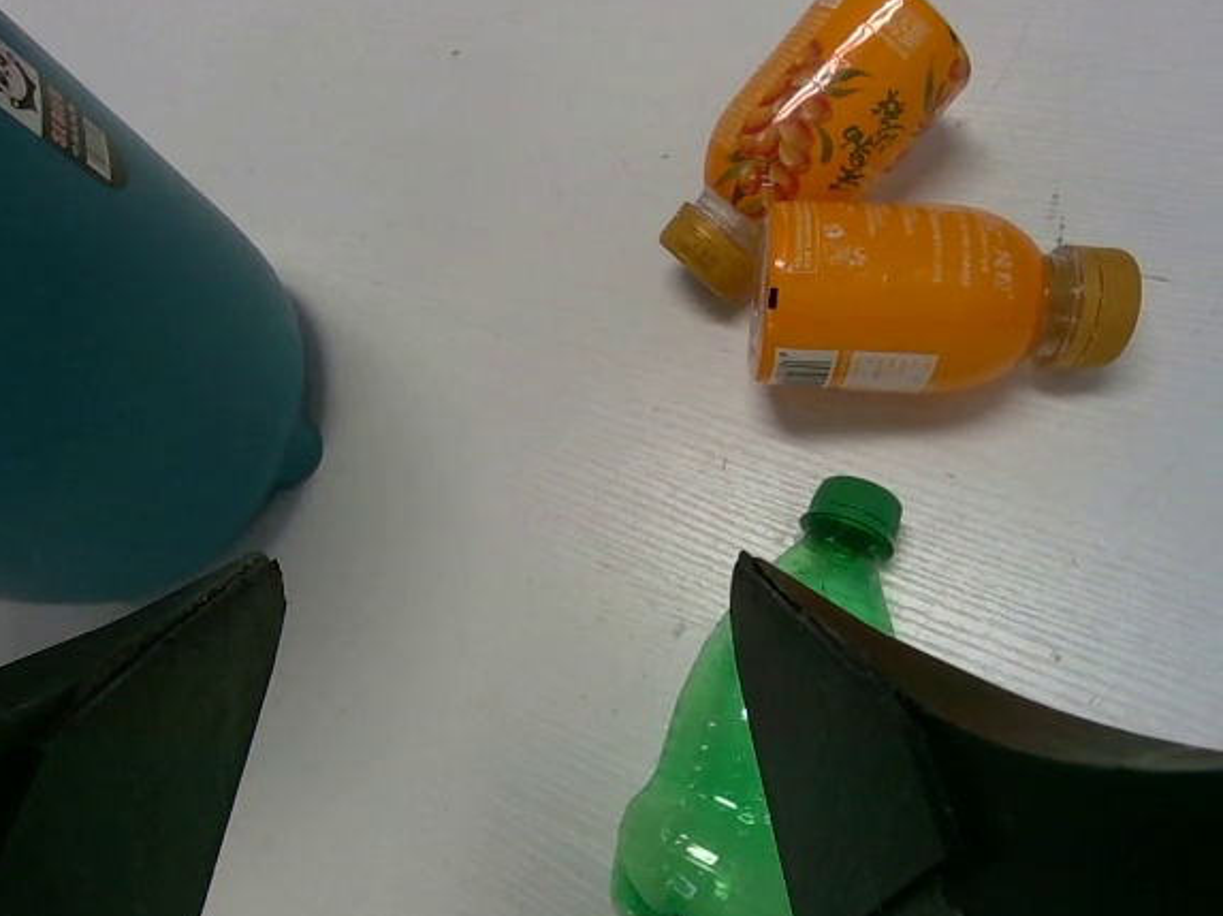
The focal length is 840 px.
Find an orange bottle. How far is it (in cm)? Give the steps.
Position in the image: (865, 73)
Opposite edges: (748, 81), (865, 188)
Apparent span = √((865 − 748)² + (188 − 81)²) = 159 px
True span ≈ 5.9 cm
Depth = focal length × true span / apparent span = 840 × 5.9 / 159 = 31.2 cm
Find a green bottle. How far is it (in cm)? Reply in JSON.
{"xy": [699, 870], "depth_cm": 23.9}
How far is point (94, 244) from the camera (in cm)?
27.7
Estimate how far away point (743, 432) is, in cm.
33.3
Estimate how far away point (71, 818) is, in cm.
8.3
